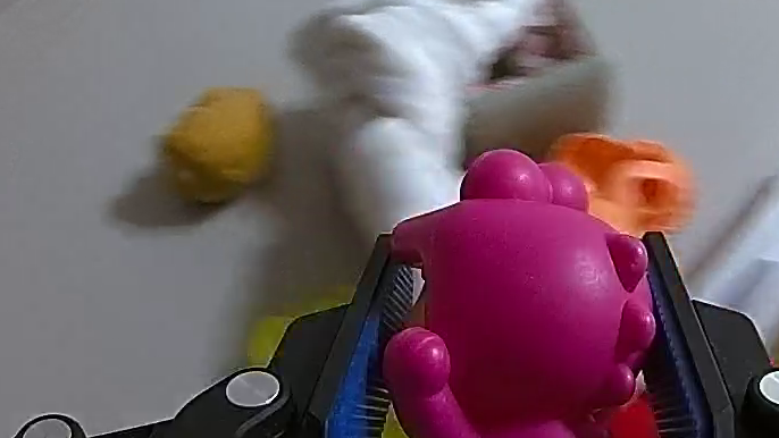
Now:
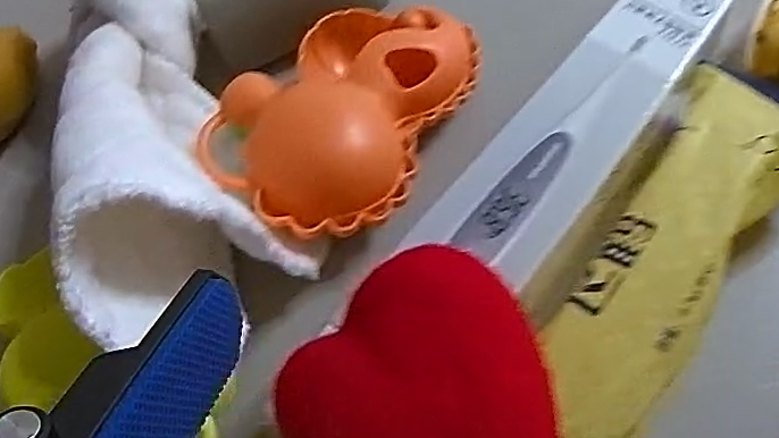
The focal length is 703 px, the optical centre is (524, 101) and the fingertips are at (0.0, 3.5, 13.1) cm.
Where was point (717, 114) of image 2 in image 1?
out of view
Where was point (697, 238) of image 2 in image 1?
out of view
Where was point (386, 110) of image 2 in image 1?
[630, 224]
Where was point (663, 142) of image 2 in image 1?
out of view
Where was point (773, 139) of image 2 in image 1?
out of view
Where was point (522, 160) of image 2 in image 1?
[736, 277]
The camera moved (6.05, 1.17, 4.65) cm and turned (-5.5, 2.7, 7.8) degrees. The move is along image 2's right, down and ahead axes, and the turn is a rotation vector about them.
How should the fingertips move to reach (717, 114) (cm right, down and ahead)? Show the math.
In image 1: out of view, so can't triangulate
Depth by eye ≈ 16.0 cm
Right of the camera = (x − centre x) × depth ÷ focal length = (717 − 524) × 16.0 ÷ 703 = 4.4 cm
Down from the camera = (y − centre y) × depth ÷ focal length = (114 − 101) × 16.0 ÷ 703 = 0.3 cm
Offset = (right, down, depth) − fingertips = (4.4, 0.3, 16.0) − (0.0, 3.5, 13.1) = (4.4, -3.2, 2.9) cm
Would the fingertips close on that exact spot? no
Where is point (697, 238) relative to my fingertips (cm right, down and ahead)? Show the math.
In image 1: out of view, so can't triangulate
Depth by eye ≈ 14.0 cm
Right of the camera ≈ 3.6 cm
Down from the camera ≈ 2.8 cm
Offset = (right, down, depth) − fingertips = (3.6, 2.8, 14.0) − (0.0, 3.5, 13.1) = (3.6, -0.7, 0.9) cm
Would the fingertips close on that exact spot? maybe
